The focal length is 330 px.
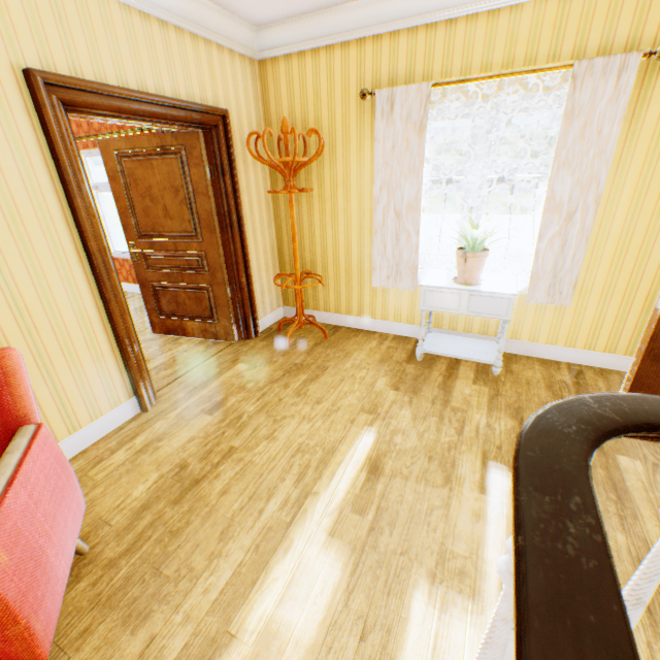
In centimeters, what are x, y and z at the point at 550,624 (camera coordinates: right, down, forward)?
(30, 40, 45)

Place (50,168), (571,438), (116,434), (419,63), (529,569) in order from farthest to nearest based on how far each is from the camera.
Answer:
1. (419,63)
2. (116,434)
3. (50,168)
4. (571,438)
5. (529,569)

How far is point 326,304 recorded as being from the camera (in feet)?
14.4

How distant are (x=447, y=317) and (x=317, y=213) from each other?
1944 millimetres

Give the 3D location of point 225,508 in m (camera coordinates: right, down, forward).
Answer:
(-0.64, 1.09, 2.02)

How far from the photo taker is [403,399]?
293cm

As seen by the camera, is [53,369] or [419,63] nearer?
[53,369]

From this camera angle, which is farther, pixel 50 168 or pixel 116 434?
pixel 116 434

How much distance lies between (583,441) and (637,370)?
2.10 m

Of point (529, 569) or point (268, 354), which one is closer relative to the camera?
point (529, 569)

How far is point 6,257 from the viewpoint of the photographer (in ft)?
6.42

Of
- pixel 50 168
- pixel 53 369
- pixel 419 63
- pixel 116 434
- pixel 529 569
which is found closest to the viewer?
pixel 529 569

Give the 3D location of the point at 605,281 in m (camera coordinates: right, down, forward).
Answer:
(2.50, -0.44, 2.99)

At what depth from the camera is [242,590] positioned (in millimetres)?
1616

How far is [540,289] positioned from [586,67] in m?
1.70

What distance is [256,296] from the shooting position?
4.15 meters

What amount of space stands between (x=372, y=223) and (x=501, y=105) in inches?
59.5

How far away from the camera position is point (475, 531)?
184 cm

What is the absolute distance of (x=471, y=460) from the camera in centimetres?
229

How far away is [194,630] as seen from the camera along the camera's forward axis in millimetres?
1479

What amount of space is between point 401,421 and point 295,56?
372 centimetres

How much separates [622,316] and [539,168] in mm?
71704

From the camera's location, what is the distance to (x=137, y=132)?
4.48 m
